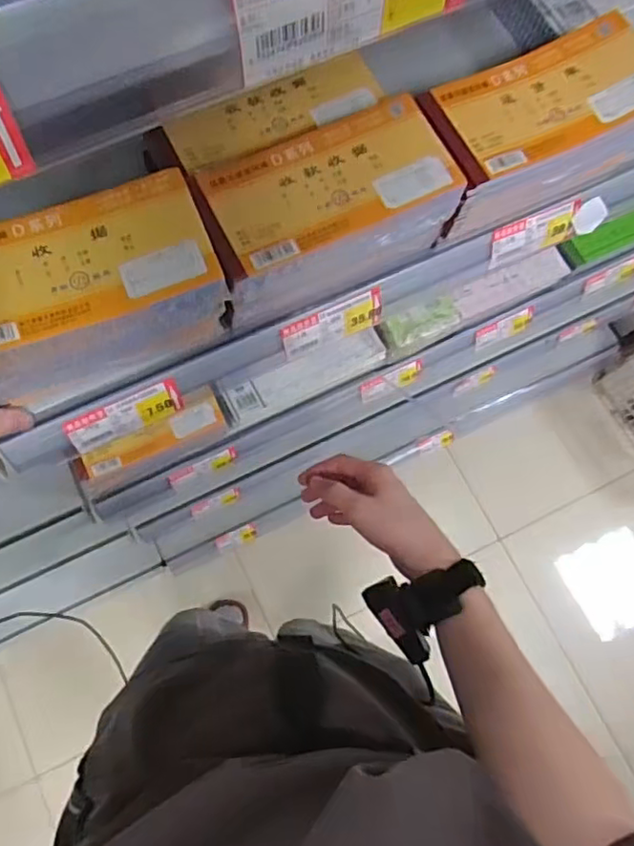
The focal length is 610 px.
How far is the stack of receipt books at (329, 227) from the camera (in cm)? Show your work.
Edges: (231, 252), (457, 164)
Physical span ≈ 17.7 cm
Span in the image = sqrt((457 - 231)^2 + (252 - 164)^2) = 243 px
Distance from the camera = focal length * physical span / span in the image = 610 * 17.7 / 243 = 44.4 cm
